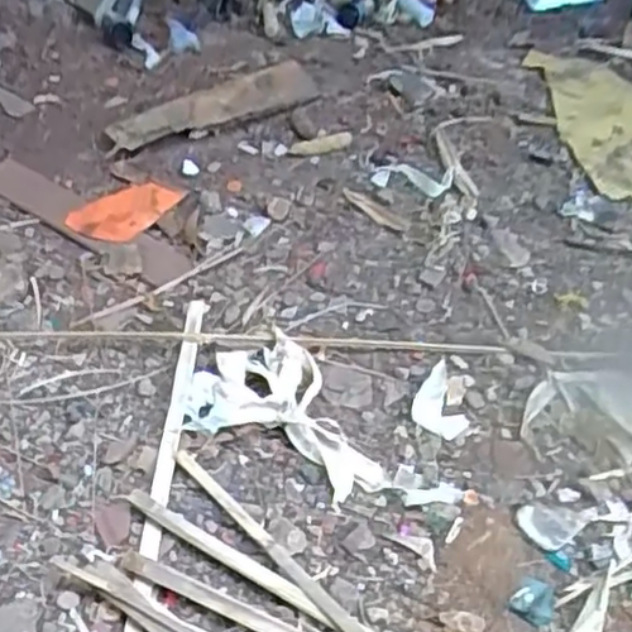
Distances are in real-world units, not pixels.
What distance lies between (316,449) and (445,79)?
3.172 ft

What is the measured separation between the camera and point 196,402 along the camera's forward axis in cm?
115.3

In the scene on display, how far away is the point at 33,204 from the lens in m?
1.475

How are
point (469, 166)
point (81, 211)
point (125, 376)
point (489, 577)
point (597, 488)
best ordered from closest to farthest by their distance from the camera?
point (489, 577), point (597, 488), point (125, 376), point (81, 211), point (469, 166)

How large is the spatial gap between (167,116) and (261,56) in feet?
1.071

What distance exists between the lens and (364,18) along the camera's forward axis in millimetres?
1961

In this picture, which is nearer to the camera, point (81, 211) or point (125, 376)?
point (125, 376)

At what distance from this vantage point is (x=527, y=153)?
1.653 metres

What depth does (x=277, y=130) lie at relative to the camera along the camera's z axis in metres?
1.670

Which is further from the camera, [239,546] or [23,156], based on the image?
[23,156]

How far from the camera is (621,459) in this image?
3.679 feet

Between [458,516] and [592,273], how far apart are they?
55.8 centimetres

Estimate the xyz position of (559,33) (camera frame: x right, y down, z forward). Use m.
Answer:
(0.483, -0.557, 1.947)

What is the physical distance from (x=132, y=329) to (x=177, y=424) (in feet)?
0.693

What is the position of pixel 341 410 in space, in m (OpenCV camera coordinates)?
(0.033, 0.138, 1.173)

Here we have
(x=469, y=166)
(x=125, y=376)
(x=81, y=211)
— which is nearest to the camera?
(x=125, y=376)

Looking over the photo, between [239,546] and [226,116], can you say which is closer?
[239,546]

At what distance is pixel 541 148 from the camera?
1676 millimetres

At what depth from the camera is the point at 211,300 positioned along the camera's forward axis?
133.6cm

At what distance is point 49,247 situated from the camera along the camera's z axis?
139.5cm

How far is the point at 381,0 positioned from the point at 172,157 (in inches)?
26.26

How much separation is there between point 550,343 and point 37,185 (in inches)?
36.78

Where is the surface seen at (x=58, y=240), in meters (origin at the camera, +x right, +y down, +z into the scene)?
(-0.449, -0.128, 1.408)
